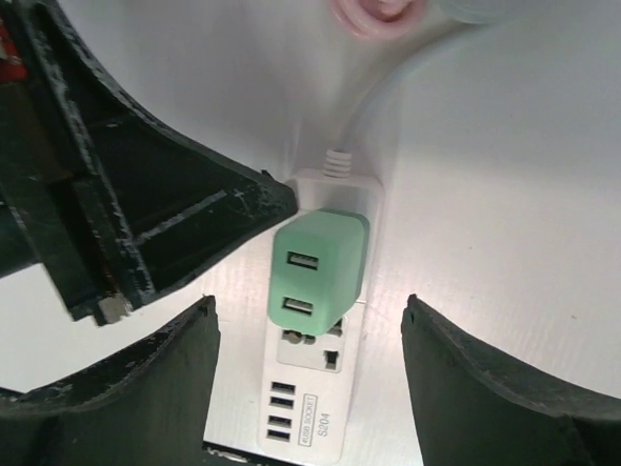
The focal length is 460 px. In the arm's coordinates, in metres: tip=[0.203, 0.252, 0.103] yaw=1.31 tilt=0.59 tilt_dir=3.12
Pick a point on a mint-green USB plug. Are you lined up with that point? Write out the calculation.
Mint-green USB plug: at (319, 258)
Going straight down, the gripper lands at: (318, 284)
Error right in the picture ≈ 0.001 m
Error up in the picture ≈ 0.009 m
Picture right, in the arm's axes = (cos(yaw), sin(yaw)) = (cos(1.31), sin(1.31)) = (0.258, 0.966)
Picture up, in the arm's axes = (-sin(yaw), cos(yaw)) = (-0.966, 0.258)
Move = error right × picture right + error up × picture up = 0.001 × (0.258, 0.966) + 0.009 × (-0.966, 0.258) = (-0.008, 0.003) m
Target = tip + move = (0.203, 0.252) + (-0.008, 0.003) = (0.195, 0.255) m
Length of the move = √((-0.008)² + 0.003²) = 0.009 m
Lined up (within 0.02 m)? 0.009 < 0.02, so yes
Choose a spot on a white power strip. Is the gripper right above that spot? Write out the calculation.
White power strip: at (306, 381)
Going straight down, the gripper lands at: (318, 284)
Error right in the picture ≈ -0.013 m
Error up in the picture ≈ -0.076 m
Picture right, in the arm's axes = (cos(yaw), sin(yaw)) = (cos(1.31), sin(1.31)) = (0.258, 0.966)
Picture up, in the arm's axes = (-sin(yaw), cos(yaw)) = (-0.966, 0.258)
Move = error right × picture right + error up × picture up = -0.013 × (0.258, 0.966) + (-0.076) × (-0.966, 0.258) = (0.070, -0.032) m
Target = tip + move = (0.203, 0.252) + (0.070, -0.032) = (0.273, 0.220) m
Length of the move = √(0.070² + (-0.032)²) = 0.077 m
Lined up (within 0.02 m)? 0.077 ≥ 0.02, so no
